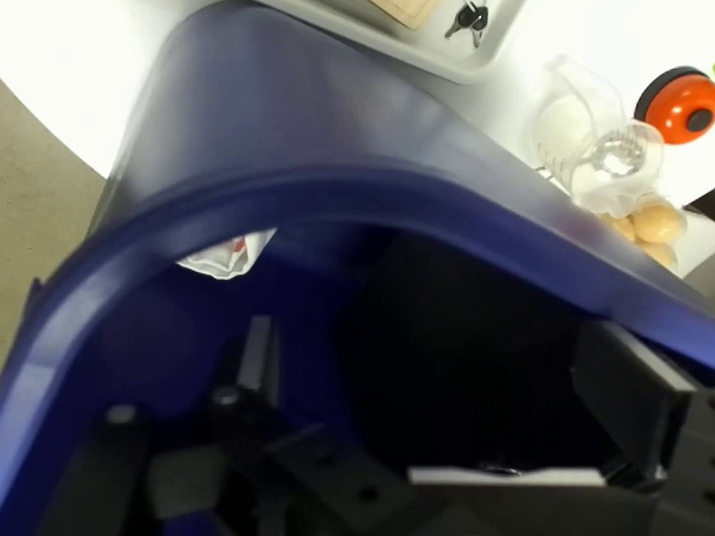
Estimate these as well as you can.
How far into the scene is the surface at (198, 16), counting from the camera? No need to be exact.
45 cm
Let me know the depth of the surface at (283, 217). No need to be exact.
12 cm
The surface at (18, 200) — depth? No need to be exact.
129 cm
farther from camera: the surface at (217, 223) or the surface at (429, 74)?
The surface at (429, 74)
Please estimate how far the surface at (537, 524) lies from the surface at (79, 190). No need to be exact.
142 cm
If I'm looking through this camera, how far away is the surface at (537, 524)? No need to be exact.
9 cm
What's the range from the camera to the surface at (79, 190)? No need to be exact.
132 cm
